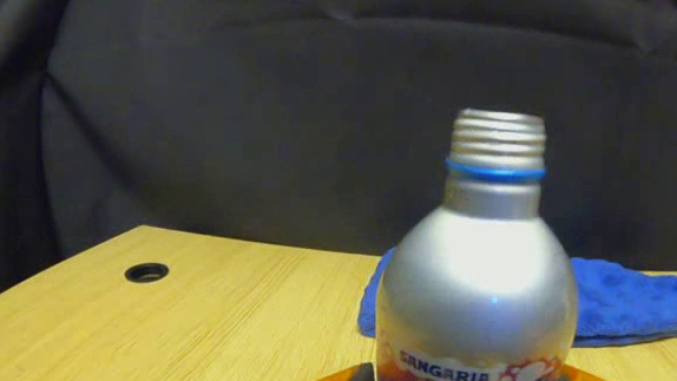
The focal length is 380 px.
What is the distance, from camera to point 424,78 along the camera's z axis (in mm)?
394

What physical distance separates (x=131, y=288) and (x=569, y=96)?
0.529 m

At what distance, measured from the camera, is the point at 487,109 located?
1.251 feet

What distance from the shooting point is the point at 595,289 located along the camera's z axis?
0.931ft

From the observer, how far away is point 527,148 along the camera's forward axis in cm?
7.9

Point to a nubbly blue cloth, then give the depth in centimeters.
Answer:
(633, 302), 24.7 centimeters

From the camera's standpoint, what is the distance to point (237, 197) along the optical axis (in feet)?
1.666

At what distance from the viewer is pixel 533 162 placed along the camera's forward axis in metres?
0.080

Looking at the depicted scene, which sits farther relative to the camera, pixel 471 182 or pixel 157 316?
pixel 157 316

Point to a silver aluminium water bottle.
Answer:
(475, 320)

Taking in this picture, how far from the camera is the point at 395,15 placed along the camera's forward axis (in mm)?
381

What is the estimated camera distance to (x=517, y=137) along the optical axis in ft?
0.260

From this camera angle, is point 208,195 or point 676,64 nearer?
point 676,64

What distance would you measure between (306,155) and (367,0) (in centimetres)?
22.0

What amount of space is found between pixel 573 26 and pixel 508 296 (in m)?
0.396

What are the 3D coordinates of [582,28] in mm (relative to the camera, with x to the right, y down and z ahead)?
(247, -211, 314)

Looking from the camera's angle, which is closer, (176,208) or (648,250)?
(648,250)

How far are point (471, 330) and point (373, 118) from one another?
1.226 feet

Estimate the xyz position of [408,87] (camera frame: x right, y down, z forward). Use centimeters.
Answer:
(7.3, -13.1, 40.2)

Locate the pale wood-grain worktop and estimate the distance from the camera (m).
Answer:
(168, 349), 0.257 m
